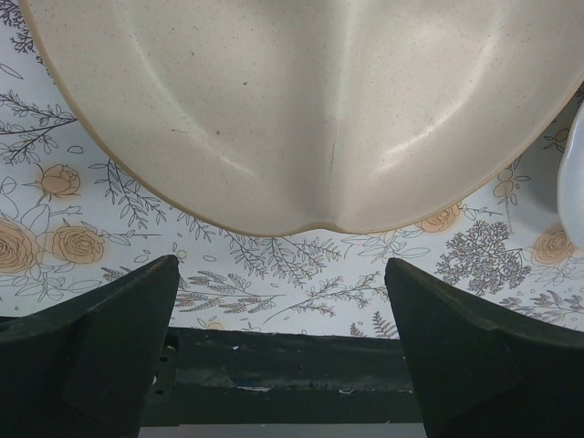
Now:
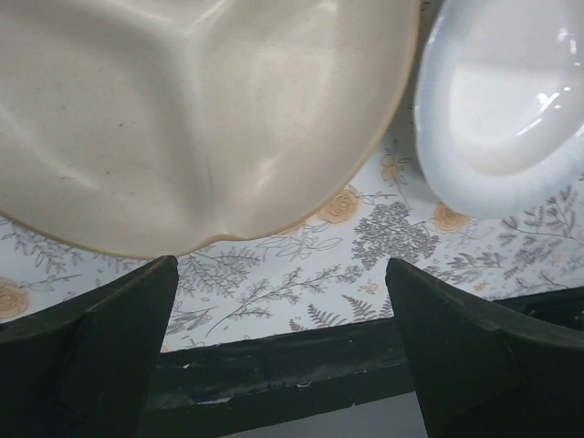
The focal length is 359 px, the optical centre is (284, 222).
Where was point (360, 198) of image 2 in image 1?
[463, 210]
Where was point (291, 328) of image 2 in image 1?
[350, 332]
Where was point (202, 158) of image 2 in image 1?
[328, 135]
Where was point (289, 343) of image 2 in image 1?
[343, 346]
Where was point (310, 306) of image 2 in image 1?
[376, 313]
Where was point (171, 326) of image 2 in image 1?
[232, 305]
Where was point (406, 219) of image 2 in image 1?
[503, 242]
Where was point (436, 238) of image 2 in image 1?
[528, 269]
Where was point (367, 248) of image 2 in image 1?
[452, 265]
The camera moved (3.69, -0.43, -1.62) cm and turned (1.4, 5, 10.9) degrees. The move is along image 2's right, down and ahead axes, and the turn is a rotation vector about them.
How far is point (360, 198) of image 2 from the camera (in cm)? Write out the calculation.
In image 1: (463, 210)
Lens distortion: small
With the camera's turn undone = (463, 210) rotated by (-1.4, -5, -10.9) degrees = (421, 190)
Parallax in x = 421 - 360 = 61 px
Pixels from centre = 421 - 284 = 137 px
Depth = (focal length * move right - pixels from centre * move ahead) / parallax = (359 * 3.69 - 137 * (-1.62)) / 61 = (1324.71 - (-221.94)) / 61 = 1546.65 / 61 = 25.4 cm
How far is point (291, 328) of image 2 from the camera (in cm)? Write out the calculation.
In image 1: (350, 332)
Lens distortion: small
With the camera's turn undone = (350, 332) rotated by (-1.4, -5, -10.9) degrees = (339, 328)
Parallax in x = 339 - 291 = 48 px
Pixels from centre = 339 - 284 = 55 px
Depth = (focal length * move right - pixels from centre * move ahead) / parallax = (359 * 3.69 - 55 * (-1.62)) / 48 = (1324.71 - (-89.1)) / 48 = 1413.81 / 48 = 29.5 cm
